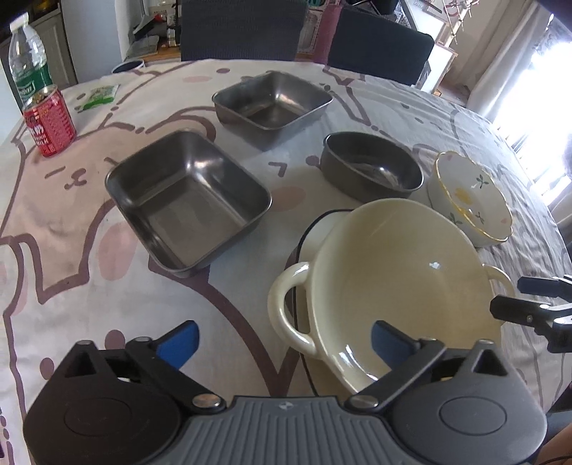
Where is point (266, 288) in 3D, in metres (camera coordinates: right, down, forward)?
(-0.016, 0.024, 0.233)

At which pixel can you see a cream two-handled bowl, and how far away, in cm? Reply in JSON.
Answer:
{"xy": [400, 279], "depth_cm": 22.8}

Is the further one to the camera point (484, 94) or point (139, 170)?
point (484, 94)

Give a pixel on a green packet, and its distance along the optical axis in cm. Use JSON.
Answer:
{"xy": [98, 96], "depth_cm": 32.8}

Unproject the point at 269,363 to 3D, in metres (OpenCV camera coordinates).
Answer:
(-0.012, 0.083, 0.206)

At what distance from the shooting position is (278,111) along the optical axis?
351mm

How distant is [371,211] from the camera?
0.204 metres

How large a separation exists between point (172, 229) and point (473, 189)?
434 mm

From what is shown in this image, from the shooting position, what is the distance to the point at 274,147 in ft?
1.010

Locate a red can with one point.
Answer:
(49,121)

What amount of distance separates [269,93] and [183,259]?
11.28 inches

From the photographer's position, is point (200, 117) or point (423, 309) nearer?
point (423, 309)

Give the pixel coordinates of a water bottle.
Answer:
(28, 68)

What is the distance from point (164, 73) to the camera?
0.372 m

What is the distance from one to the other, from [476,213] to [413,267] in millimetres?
209

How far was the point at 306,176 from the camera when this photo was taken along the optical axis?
0.298 meters

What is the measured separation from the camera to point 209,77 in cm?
37.7

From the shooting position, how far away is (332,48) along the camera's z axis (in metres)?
0.763

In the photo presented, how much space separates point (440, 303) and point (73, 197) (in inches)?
16.50

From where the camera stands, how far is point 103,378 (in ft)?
0.210

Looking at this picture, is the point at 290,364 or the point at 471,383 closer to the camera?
the point at 471,383
